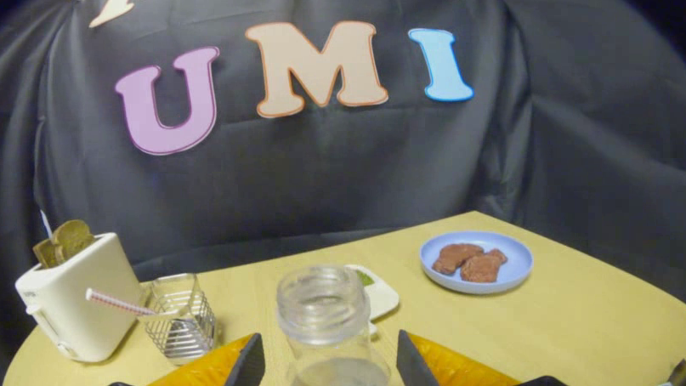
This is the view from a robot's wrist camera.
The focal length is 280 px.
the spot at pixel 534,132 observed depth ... 89.2 centimetres.
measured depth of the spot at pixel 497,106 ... 82.6 centimetres.
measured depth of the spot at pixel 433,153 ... 73.7 centimetres.
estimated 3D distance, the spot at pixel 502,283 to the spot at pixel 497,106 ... 77.1 centimetres.
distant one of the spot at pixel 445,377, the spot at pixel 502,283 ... The spot at pixel 502,283.
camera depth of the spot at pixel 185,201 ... 56.9 centimetres.
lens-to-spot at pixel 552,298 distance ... 30.4 centimetres.
